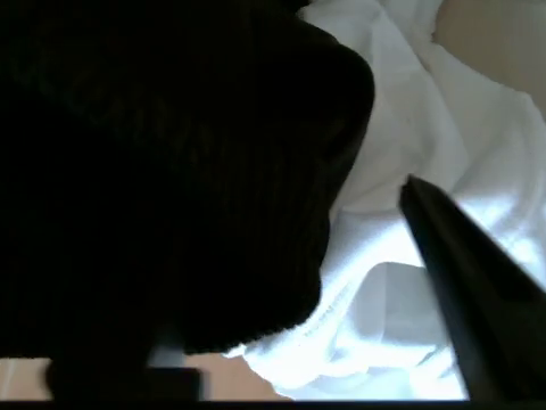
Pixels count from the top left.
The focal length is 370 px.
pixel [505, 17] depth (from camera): 326 mm
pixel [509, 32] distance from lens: 321 mm
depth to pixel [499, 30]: 328 mm
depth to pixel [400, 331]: 196 mm
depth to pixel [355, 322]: 197 mm
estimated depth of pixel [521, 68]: 303 mm
